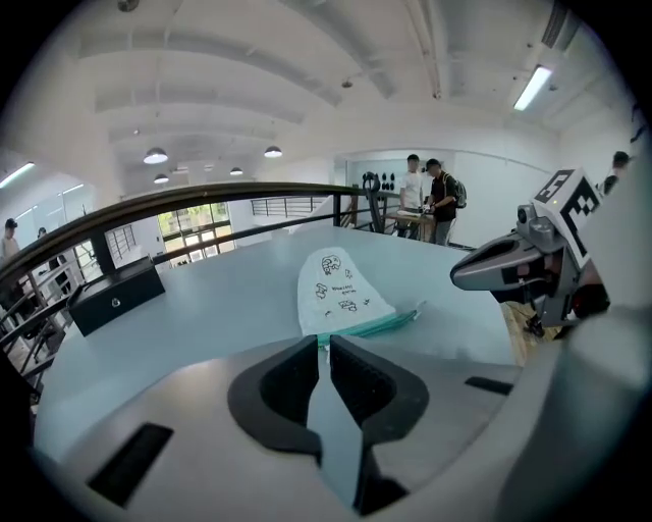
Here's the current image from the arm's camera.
[request] I need to know: is the surface at 389,180 nearer the camera than the pouch seen at 341,295 is?
a. Yes
b. No
[reply] b
[request] Camera distance of the surface at 322,140?
a. 13.4 ft
b. 9.0 ft
c. 20.0 ft
[reply] a
[request] The surface at 203,279 and the surface at 209,154: which is further from the camera?
a. the surface at 209,154
b. the surface at 203,279
[reply] a
[request] Depth to the surface at 350,278, please.
a. 1.6 ft
b. 0.9 ft
[reply] b
